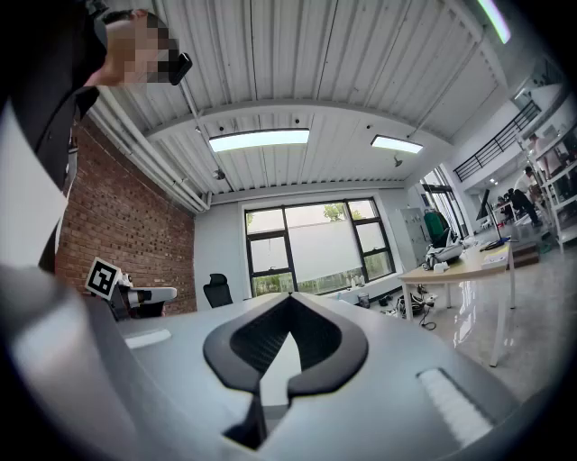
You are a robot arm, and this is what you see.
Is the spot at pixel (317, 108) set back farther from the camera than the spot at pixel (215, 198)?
no
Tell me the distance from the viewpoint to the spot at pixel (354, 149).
217 centimeters
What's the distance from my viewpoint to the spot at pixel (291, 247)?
294 centimeters
